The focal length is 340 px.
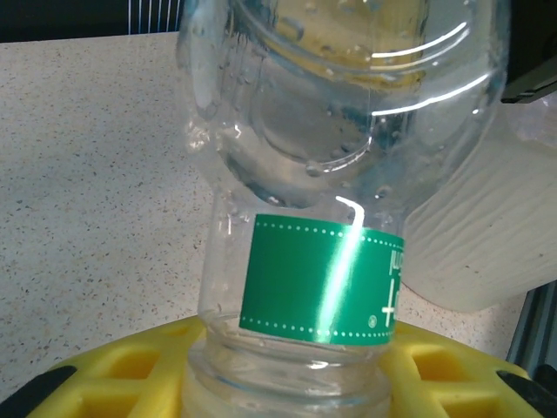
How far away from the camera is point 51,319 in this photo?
26.2 cm

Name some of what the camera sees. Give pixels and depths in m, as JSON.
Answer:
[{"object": "bottle", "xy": [322, 279], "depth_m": 0.053}]

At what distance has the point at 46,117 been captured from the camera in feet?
1.256

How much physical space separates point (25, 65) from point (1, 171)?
0.592 ft

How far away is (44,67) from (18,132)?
12.7cm

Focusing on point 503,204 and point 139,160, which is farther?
point 139,160

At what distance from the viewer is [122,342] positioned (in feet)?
0.234

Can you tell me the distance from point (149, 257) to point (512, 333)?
1.460 ft

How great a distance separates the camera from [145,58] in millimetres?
520

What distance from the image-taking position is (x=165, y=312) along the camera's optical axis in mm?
296

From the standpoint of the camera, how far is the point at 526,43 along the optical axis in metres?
0.096

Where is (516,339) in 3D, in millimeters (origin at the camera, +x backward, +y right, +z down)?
(-417, 296, 163)

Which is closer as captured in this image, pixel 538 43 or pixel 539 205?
pixel 538 43

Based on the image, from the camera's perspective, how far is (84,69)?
456mm

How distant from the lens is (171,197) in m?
0.375

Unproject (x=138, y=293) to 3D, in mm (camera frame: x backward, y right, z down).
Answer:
(-297, -123, 75)

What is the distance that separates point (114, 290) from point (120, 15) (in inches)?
18.22

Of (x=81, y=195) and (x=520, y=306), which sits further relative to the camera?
(x=520, y=306)
